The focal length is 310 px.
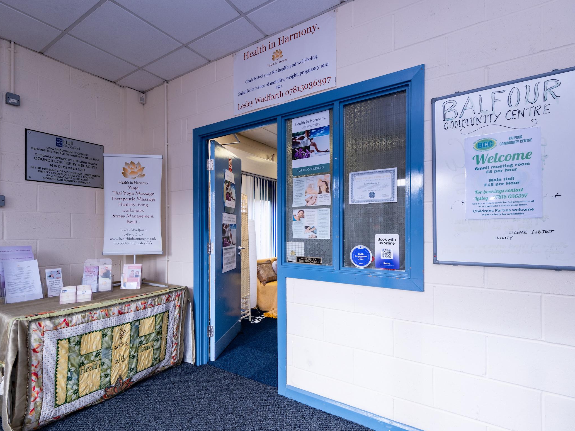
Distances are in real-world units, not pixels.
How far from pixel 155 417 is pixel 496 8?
10.1 feet

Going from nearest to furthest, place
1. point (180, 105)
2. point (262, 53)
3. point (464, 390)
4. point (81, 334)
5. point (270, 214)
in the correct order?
point (464, 390) < point (81, 334) < point (262, 53) < point (180, 105) < point (270, 214)

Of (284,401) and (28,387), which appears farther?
(284,401)

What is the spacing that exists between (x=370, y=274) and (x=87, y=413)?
6.80 ft

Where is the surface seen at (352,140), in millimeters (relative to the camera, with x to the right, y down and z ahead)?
(422, -487, 2069)

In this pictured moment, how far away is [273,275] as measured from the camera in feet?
15.3

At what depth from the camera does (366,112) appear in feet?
6.68

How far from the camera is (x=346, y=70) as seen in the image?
2.07 meters

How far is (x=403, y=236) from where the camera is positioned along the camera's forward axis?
1.87 metres

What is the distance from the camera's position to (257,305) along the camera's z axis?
465 cm

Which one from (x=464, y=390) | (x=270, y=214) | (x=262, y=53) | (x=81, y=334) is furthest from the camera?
(x=270, y=214)

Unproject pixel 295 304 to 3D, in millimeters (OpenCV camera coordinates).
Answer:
(54, 639, 2242)

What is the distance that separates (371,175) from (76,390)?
2.35 m

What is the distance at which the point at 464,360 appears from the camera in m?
1.68

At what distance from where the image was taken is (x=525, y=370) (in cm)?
155

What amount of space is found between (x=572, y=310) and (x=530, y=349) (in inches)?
10.2

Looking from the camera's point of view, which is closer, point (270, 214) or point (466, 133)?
point (466, 133)

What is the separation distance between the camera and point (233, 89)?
2595 mm

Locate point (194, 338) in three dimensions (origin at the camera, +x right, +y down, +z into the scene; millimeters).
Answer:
(-850, 1123, 2832)

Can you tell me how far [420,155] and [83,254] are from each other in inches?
114

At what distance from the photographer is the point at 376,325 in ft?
6.32

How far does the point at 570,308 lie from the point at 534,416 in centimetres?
55

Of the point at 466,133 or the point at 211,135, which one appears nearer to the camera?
the point at 466,133
